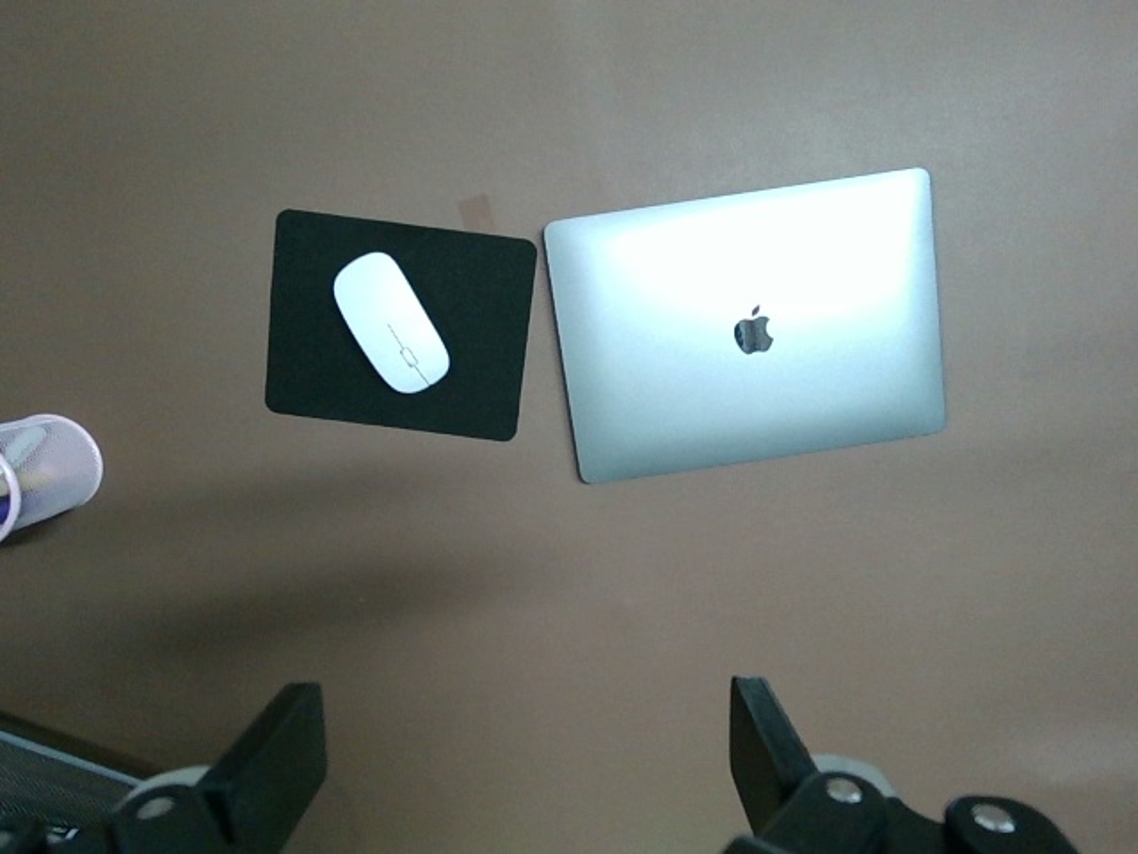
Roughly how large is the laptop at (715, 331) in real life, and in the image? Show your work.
Real size ≈ 30.0 cm
Endpoints: (562, 353), (936, 300)
Apparent size = √((936 - 562)² + (353 - 300)²) = 378 px
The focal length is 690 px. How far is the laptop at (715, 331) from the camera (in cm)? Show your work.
Distance = focal length · real size / apparent size = 690 · 30.0 / 378 = 54.8 cm
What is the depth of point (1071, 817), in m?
0.62
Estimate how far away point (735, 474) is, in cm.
57.2
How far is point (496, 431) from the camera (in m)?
0.57
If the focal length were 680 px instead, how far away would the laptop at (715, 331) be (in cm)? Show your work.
Distance = focal length · real size / apparent size = 680 · 30.0 / 378 = 54.0 cm
